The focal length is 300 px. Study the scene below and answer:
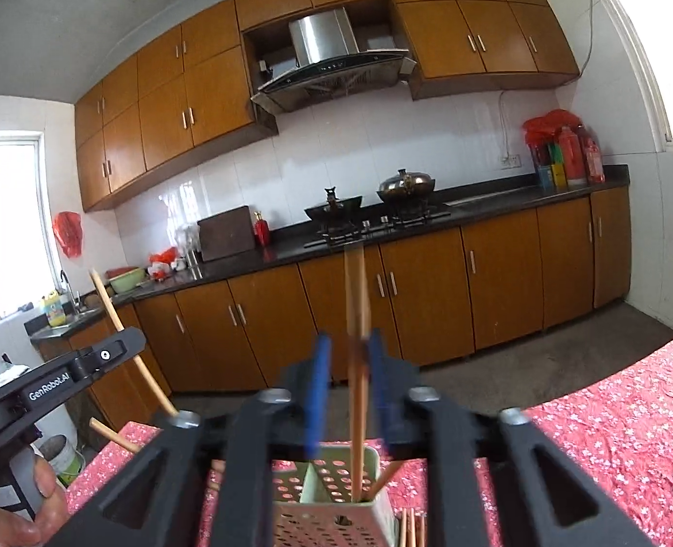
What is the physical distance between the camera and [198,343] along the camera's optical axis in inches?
63.45

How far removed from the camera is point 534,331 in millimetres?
1377

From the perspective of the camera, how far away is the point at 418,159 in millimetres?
1760

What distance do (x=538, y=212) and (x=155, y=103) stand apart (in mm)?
2350

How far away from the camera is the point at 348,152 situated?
180.2 cm

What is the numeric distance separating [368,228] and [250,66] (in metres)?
1.213

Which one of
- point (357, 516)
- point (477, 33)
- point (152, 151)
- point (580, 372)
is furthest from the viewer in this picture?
point (152, 151)

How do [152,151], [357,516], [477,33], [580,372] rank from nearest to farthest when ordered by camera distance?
1. [357,516]
2. [580,372]
3. [477,33]
4. [152,151]

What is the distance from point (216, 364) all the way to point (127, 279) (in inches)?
40.40

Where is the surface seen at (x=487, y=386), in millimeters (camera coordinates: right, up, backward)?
(724, -552, -1240)

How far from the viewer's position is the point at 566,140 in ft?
4.080

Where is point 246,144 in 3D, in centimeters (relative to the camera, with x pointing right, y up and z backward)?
(-62.0, 86.8, -183.5)

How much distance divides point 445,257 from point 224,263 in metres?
1.263

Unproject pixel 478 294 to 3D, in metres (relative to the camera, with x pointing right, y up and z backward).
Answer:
(0.695, -0.106, -1.353)

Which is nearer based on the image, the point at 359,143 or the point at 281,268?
the point at 281,268

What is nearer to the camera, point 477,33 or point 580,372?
point 580,372

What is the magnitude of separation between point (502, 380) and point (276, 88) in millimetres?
1863

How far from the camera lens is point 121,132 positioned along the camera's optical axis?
5.026 ft

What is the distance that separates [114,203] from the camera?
194.8 cm

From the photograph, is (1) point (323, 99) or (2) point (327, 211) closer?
(2) point (327, 211)

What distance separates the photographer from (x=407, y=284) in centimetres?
137.8

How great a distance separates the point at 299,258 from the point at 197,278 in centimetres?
62.1

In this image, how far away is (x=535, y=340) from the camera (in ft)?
4.608
